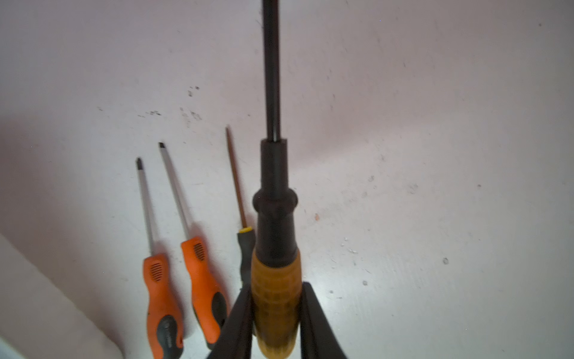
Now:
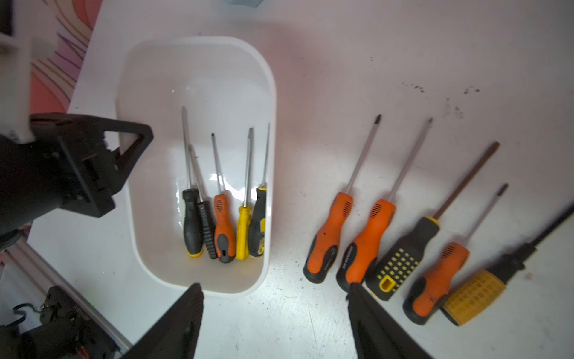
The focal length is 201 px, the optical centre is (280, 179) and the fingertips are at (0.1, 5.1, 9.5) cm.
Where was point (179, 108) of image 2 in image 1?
out of view
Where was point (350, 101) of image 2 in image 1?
[106, 161]
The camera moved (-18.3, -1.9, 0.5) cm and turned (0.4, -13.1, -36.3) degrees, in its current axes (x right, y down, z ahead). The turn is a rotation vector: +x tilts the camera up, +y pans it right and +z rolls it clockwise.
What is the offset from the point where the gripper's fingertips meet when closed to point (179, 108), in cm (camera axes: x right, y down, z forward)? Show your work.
Same point in image 1: out of view, so can't triangulate
Estimated depth ≈ 27.7 cm
Right of the camera ≈ -13.8 cm
Down from the camera ≈ -9.1 cm
Offset = (right, down, depth) − fingertips = (-13.8, -9.1, 27.7) − (0.1, 5.1, 9.5) = (-13.9, -14.2, 18.2) cm
If I closed now, would that point be between the fingertips? no
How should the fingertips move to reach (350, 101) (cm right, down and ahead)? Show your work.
Same point in image 1: (106, 161)
Lens distortion: small
Corrected for the turn = (106, 161) rotated by (-0.4, 13.1, 36.3) degrees = (208, 91)
Parallax in x = 208 − 350 = -142 px
Pixels from centre = 208 − 280 = -72 px
Depth = (focal length × move right − pixels from centre × move ahead) ÷ parallax = (201 × (-18.3) − (-72) × 0.5) ÷ (-142) = (-3678.3 − (-36)) ÷ (-142) = -3642.3 ÷ (-142) = 25.7 cm
Right of the camera ≈ 9.0 cm
Down from the camera ≈ -9.2 cm
Offset = (right, down, depth) − fingertips = (9.0, -9.2, 25.7) − (0.1, 5.1, 9.5) = (8.9, -14.3, 16.2) cm
If I closed now, would that point be between the fingertips? no
